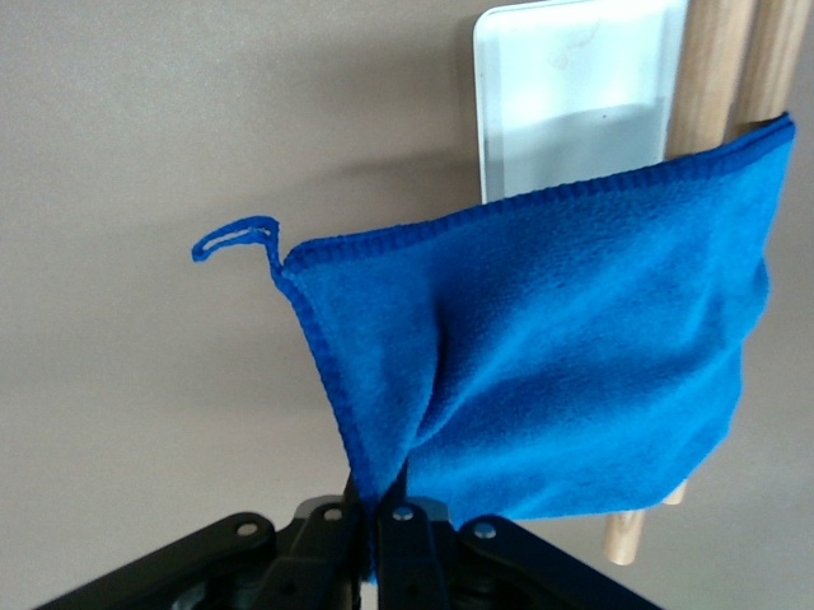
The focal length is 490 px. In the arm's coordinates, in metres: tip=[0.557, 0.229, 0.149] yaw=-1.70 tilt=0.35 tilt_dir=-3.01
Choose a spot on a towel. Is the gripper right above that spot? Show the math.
Towel: at (561, 367)
Where the gripper would land: (368, 309)
Error right in the image ≈ 0.061 m
Error up in the image ≈ 0.040 m (as if seen from straight overhead; perspective puts the point's pixel below the landing spot)
Image right, in the arm's axes = (cos(yaw), sin(yaw)) = (cos(-1.70), sin(-1.70)) = (-0.129, -0.992)
Image up, in the arm's axes = (-sin(yaw), cos(yaw)) = (0.992, -0.129)
Move = error right * image right + error up * image up = 0.061 * (-0.129, -0.992) + 0.040 * (0.992, -0.129) = (0.032, -0.066) m
Goal = tip + move = (0.557, 0.229) + (0.032, -0.066) = (0.589, 0.163) m
Distance to move = sqrt(0.032^2 + (-0.066)^2) = 0.073 m
Lined up (within 0.02 m)? 0.073 >= 0.02, so no
